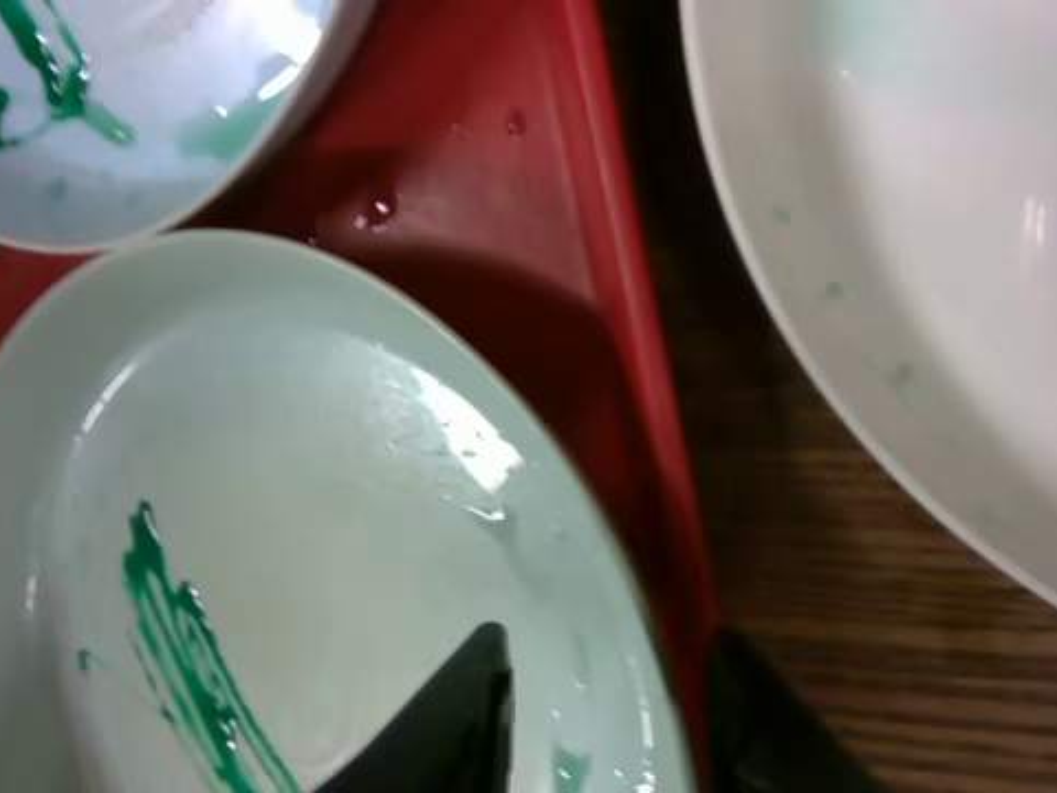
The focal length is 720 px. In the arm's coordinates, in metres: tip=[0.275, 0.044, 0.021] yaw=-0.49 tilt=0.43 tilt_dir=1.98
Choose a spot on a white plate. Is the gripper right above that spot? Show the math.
White plate: at (221, 384)
Going straight down, the gripper lands at: (662, 577)
Gap right in the picture: about -0.093 m
Gap up in the picture: about 0.028 m
Picture right, in the arm's axes = (cos(yaw), sin(yaw)) = (cos(-0.49), sin(-0.49)) = (0.882, -0.471)
Picture up, in the arm's axes = (-sin(yaw), cos(yaw)) = (0.471, 0.882)
Move = gap right * picture right + gap up * picture up = -0.093 * (0.882, -0.471) + 0.028 * (0.471, 0.882) = (-0.069, 0.068) m
New position = tip + move = (0.275, 0.044) + (-0.069, 0.068) = (0.206, 0.112) m
Distance to move = sqrt((-0.069)^2 + 0.068^2) = 0.097 m
Lined up (within 0.02 m)? 0.097 >= 0.02, so no
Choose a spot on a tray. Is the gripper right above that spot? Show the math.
Tray: at (450, 177)
Going straight down, the gripper lands at: (662, 577)
Gap right in the picture: about -0.039 m
Gap up in the picture: about 0.067 m
Picture right, in the arm's axes = (cos(yaw), sin(yaw)) = (cos(-0.49), sin(-0.49)) = (0.882, -0.471)
Picture up, in the arm's axes = (-sin(yaw), cos(yaw)) = (0.471, 0.882)
Move = gap right * picture right + gap up * picture up = -0.039 * (0.882, -0.471) + 0.067 * (0.471, 0.882) = (-0.003, 0.077) m
New position = tip + move = (0.275, 0.044) + (-0.003, 0.077) = (0.272, 0.121) m
Distance to move = sqrt((-0.003)^2 + 0.077^2) = 0.077 m
Lined up (within 0.02 m)? 0.077 >= 0.02, so no
